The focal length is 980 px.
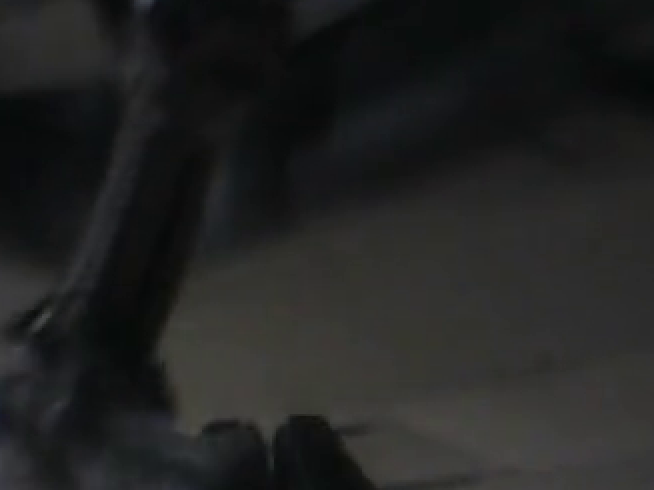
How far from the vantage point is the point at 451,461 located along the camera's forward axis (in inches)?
8.24

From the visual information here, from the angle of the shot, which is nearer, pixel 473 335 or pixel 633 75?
pixel 633 75

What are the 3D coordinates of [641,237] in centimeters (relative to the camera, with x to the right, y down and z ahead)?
(4.0, -0.1, 12.9)

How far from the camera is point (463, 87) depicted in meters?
0.116

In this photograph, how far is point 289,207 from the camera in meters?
0.131

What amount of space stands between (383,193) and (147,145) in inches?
1.19

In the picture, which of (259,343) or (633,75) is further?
(259,343)

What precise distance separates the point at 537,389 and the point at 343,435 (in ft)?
0.150

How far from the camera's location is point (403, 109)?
120 millimetres

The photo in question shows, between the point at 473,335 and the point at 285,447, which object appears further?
the point at 473,335

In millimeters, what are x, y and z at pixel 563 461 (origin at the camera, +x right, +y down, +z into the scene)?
(48, 44, 204)

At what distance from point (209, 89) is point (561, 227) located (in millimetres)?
48

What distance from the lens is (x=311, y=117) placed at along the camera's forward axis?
128 millimetres

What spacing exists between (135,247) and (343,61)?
0.116 ft

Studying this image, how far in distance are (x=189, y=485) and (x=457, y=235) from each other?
0.053m

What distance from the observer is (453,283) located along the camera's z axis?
143mm

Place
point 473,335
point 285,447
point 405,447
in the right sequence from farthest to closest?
point 405,447 → point 473,335 → point 285,447

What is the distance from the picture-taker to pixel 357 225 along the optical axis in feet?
0.428

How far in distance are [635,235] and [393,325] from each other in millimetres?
41

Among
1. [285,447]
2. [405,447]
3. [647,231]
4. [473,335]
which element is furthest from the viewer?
[405,447]

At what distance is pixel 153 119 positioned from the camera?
119 mm

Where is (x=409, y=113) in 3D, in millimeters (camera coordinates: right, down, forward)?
(10, -16, 120)

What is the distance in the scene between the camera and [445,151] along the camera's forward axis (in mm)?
119
